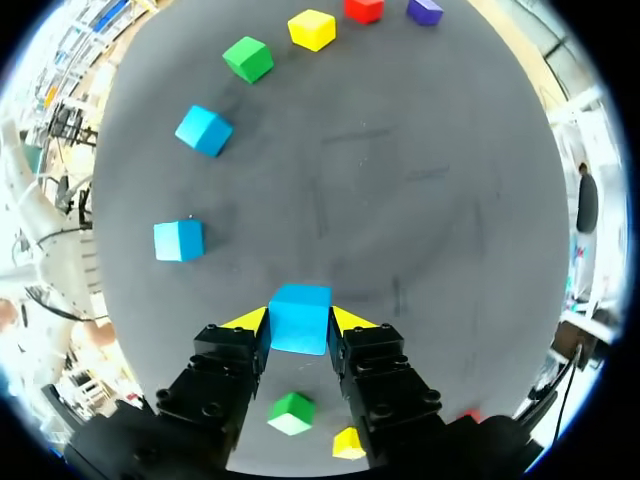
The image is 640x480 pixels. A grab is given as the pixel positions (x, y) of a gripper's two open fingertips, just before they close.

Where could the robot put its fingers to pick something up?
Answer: [[206, 183], [213, 96]]

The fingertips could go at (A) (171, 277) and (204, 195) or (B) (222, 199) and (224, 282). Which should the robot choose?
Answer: A

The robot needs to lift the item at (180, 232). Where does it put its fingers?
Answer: [[162, 263], [213, 207]]

